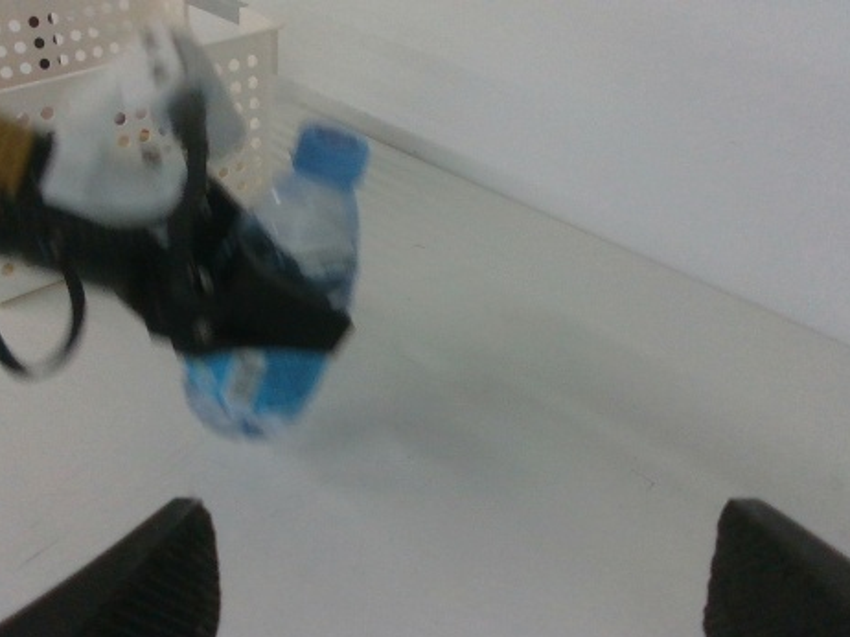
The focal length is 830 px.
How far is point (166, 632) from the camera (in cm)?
9.9
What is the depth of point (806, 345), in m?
0.570
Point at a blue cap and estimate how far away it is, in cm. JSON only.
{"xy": [333, 148], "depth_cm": 34.1}
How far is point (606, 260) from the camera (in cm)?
64.9
